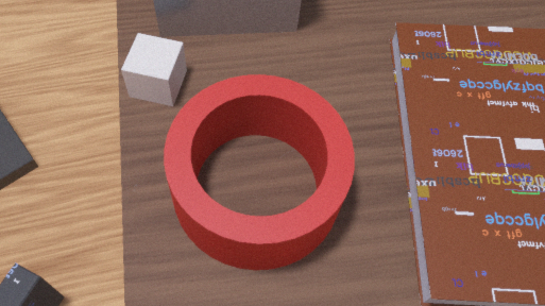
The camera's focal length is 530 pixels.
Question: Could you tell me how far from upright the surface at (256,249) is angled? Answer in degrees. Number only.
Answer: 0

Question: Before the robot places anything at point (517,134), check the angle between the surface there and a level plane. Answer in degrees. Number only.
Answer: 0

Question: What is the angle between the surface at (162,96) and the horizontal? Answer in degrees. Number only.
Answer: 90

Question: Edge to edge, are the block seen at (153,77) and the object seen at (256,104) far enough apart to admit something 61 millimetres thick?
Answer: no

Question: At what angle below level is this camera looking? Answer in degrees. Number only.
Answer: 62

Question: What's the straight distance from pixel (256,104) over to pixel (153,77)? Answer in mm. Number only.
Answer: 70

